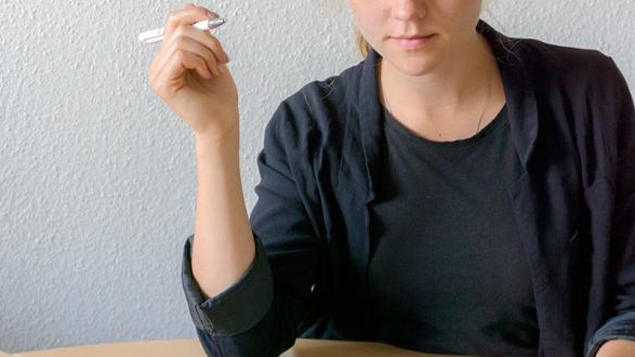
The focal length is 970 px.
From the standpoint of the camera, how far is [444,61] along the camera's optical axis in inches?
48.7

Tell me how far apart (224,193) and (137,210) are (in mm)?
619

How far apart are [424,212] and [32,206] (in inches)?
30.8

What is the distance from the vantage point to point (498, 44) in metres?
1.30

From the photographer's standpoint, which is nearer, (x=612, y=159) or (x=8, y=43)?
(x=612, y=159)

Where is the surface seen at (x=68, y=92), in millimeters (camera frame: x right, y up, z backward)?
(-426, 147, -1639)

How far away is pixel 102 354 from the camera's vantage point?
43.9 inches

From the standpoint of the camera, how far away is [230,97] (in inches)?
45.6

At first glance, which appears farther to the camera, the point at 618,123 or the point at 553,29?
the point at 553,29

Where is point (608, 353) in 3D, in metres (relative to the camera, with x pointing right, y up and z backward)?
(0.31, -0.19, -1.04)

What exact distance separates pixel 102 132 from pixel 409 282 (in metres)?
0.68

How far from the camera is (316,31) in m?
1.64

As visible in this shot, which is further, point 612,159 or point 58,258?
point 58,258

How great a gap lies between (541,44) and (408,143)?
231mm

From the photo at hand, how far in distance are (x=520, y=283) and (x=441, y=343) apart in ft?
0.41

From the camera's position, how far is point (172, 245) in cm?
172

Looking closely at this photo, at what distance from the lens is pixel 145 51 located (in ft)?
5.36

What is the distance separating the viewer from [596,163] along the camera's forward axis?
1.19 m

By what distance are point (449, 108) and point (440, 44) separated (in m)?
0.15

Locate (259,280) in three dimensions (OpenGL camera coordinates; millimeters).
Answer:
(-67, -117, -1102)

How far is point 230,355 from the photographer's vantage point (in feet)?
3.49
